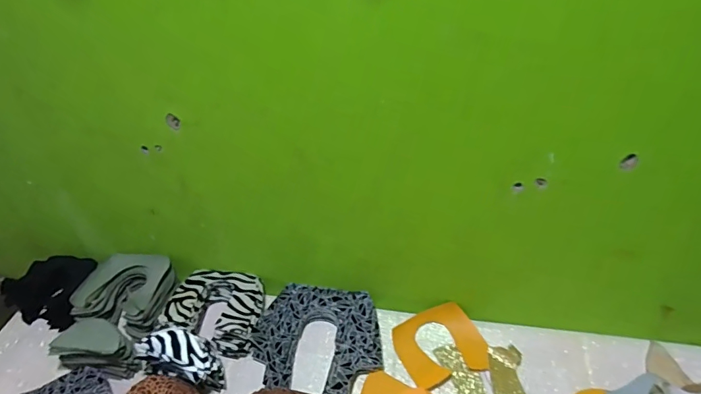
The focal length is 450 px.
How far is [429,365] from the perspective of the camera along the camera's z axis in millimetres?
667

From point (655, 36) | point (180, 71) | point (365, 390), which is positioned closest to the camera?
point (655, 36)

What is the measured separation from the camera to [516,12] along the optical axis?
48.1 cm

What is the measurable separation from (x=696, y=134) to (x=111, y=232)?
872 millimetres

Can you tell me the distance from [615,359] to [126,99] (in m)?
0.790

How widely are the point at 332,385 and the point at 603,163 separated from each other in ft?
1.455

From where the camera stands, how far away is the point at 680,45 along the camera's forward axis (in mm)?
476

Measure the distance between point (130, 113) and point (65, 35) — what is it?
4.63 inches

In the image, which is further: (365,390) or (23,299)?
(23,299)

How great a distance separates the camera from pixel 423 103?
1.791 ft

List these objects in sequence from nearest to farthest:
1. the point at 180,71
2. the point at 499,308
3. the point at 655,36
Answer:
the point at 655,36, the point at 180,71, the point at 499,308

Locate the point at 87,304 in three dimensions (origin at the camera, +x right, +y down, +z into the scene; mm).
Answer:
(-447, 182, 712)

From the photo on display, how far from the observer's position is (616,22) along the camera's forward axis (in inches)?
18.41

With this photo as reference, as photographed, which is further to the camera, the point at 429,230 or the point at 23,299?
the point at 23,299

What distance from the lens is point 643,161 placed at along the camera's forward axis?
21.54 inches

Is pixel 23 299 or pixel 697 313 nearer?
pixel 697 313

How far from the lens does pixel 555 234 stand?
2.023ft

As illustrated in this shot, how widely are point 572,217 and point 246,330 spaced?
0.483 meters

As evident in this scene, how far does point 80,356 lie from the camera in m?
0.626

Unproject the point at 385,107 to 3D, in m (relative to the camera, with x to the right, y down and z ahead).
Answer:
(0.039, -0.105, 0.558)

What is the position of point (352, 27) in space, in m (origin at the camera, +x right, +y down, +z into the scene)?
(-0.001, -0.183, 0.514)

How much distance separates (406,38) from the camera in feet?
1.676

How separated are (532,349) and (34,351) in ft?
2.655
